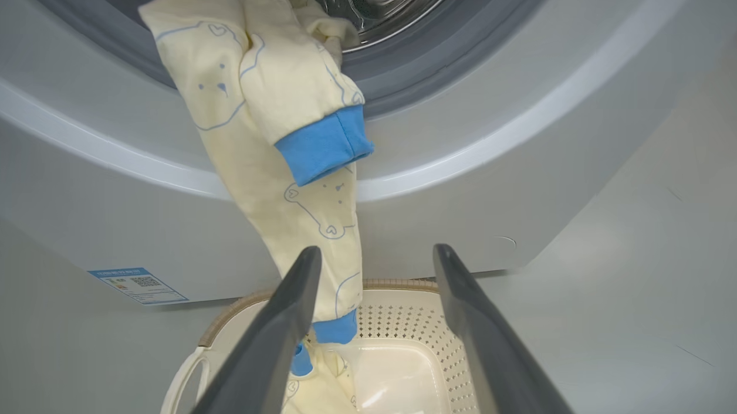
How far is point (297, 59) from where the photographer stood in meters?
0.164

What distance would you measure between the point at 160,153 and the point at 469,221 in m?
0.258

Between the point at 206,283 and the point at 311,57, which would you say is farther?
the point at 206,283

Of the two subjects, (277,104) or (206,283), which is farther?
(206,283)

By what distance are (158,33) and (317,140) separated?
0.308 ft

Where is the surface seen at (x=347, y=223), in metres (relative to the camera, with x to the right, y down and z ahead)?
(-0.016, 0.012, 0.216)

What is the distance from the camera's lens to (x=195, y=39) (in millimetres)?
152

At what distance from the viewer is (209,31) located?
0.512 ft

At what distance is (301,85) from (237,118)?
0.042 meters

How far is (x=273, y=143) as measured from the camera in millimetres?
167

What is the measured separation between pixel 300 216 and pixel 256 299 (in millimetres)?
111

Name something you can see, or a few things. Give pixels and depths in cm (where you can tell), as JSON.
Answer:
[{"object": "hanging leg", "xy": [271, 102], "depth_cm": 15.9}, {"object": "blue label", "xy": [137, 284]}]

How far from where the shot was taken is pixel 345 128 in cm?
17.0

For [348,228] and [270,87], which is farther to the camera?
[348,228]

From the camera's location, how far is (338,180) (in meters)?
0.201

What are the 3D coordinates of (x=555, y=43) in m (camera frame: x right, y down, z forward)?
(0.112, -0.098, 0.173)

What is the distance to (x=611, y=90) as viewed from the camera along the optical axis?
0.185 metres

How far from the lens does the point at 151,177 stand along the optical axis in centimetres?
19.5
